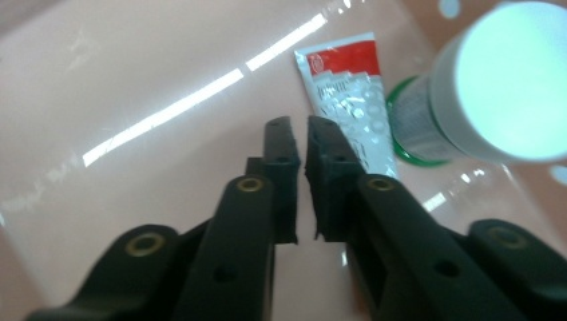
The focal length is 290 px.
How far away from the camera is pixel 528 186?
0.120 metres

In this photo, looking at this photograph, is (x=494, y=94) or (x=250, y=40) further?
(x=250, y=40)

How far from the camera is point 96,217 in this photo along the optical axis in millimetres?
122

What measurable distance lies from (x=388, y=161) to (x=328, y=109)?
31 mm

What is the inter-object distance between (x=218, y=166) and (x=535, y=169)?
0.128 m

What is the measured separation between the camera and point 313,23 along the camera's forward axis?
0.419 ft

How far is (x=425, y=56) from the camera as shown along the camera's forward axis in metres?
0.127

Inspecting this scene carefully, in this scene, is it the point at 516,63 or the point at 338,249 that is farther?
the point at 338,249

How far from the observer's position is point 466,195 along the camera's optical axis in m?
0.124

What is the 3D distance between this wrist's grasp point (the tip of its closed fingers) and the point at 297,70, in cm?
4.0

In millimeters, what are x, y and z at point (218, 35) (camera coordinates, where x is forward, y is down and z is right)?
(127, -55, -29)

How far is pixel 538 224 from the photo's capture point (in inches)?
4.87

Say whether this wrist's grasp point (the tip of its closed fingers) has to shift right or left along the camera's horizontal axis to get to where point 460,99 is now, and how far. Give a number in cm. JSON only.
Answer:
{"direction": "right", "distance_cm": 3.9}

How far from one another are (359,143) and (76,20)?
132 mm

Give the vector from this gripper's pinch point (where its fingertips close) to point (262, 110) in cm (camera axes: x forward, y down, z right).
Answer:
(1.8, -1.7, -1.4)

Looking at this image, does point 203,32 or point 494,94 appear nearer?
point 494,94

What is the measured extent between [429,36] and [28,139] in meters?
0.177

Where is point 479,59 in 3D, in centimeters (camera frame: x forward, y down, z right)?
(7.1, -2.5, 4.9)

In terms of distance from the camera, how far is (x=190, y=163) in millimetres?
123

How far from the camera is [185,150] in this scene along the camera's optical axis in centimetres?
12.4

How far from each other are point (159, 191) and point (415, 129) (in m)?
0.103

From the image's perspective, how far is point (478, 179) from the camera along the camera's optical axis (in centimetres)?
12.5

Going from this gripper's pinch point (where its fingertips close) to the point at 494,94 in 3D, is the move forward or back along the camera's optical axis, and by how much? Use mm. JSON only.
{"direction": "back", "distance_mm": 36}

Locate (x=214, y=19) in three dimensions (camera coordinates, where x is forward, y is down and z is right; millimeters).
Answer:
(127, -62, -30)

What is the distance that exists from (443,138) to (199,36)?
0.105 meters
